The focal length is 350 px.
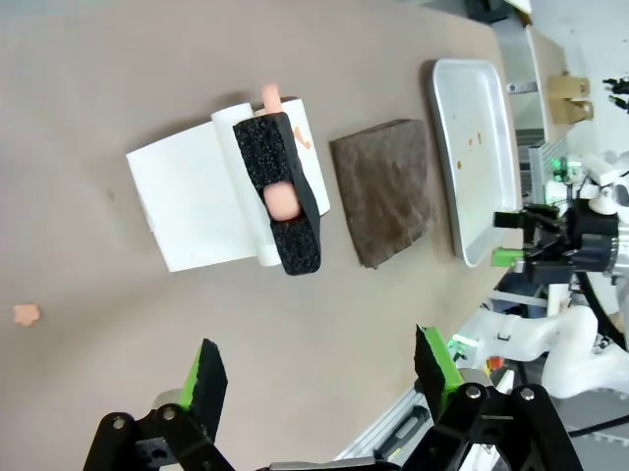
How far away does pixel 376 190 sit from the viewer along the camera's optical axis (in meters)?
0.425

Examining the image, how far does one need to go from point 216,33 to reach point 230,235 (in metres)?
0.192

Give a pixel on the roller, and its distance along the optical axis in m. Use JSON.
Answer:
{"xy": [279, 191], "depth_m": 0.164}

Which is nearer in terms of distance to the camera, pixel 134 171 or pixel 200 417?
pixel 200 417

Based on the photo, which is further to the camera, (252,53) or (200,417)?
(252,53)

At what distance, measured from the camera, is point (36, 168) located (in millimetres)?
193

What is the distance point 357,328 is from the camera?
44.9 centimetres

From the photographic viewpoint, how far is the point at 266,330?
1.155 feet

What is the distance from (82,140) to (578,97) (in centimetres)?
217.9

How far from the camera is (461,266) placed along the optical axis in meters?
0.633

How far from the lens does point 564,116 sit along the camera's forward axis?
1583 millimetres

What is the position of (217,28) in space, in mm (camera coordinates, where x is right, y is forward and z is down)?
(-96, 273, -208)

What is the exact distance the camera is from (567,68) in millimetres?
2114

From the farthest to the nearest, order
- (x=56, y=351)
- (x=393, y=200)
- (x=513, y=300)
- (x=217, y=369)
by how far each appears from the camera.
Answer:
1. (x=513, y=300)
2. (x=393, y=200)
3. (x=56, y=351)
4. (x=217, y=369)

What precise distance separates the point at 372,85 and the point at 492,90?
1.388ft

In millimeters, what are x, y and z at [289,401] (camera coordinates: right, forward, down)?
(-37, 385, 171)

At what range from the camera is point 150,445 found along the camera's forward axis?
0.085 m

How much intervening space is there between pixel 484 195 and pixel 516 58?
11.319 feet
